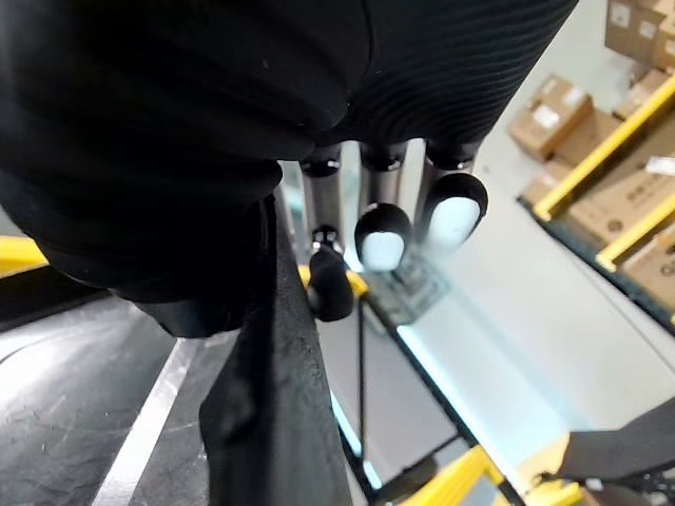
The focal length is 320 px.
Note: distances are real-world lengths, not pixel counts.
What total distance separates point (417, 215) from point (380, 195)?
0.017m

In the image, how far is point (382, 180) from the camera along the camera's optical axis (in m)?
0.123

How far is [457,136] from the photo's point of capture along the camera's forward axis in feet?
0.303

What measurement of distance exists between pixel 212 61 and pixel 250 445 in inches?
2.08

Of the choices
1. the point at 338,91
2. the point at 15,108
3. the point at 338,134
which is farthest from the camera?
the point at 338,134

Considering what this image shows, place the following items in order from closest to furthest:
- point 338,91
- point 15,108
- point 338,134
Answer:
point 15,108, point 338,91, point 338,134

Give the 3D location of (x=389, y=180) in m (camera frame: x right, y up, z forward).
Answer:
(0.023, 0.033, 0.122)

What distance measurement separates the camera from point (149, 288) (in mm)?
70

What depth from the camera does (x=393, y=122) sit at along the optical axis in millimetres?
86

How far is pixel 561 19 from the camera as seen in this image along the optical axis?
0.064m

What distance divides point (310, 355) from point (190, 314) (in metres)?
0.031

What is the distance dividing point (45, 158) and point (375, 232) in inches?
3.48

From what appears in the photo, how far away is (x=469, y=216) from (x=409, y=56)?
5.9cm

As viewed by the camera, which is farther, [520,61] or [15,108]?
[520,61]

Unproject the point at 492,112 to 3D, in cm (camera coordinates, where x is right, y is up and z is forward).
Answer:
(4.3, 4.1, 8.5)

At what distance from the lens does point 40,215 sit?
0.172 feet

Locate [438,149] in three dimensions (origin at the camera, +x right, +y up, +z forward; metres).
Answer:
(0.034, 0.036, 0.100)

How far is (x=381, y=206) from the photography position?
4.71 inches

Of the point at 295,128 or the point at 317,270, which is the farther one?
the point at 317,270

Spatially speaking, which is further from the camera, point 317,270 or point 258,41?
point 317,270

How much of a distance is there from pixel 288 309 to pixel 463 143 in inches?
2.86

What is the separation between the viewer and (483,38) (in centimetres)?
6.2

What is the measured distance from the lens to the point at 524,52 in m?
0.069
